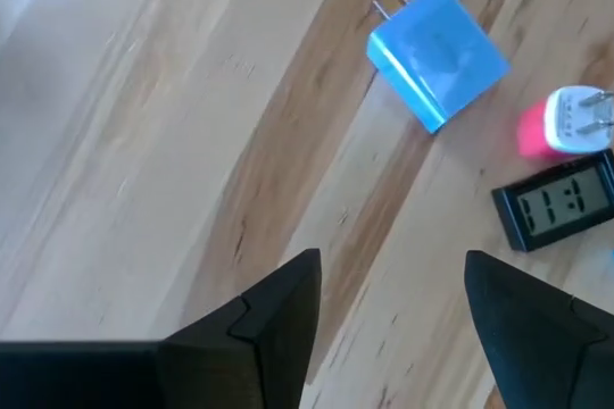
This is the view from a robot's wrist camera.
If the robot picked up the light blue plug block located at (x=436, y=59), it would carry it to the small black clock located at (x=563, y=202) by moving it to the right in the frame.
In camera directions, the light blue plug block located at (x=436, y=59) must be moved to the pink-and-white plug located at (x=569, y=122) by 2.4 inches right, 1.2 inches down and 0.2 inches back.
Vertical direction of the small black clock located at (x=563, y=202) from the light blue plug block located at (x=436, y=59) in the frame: down
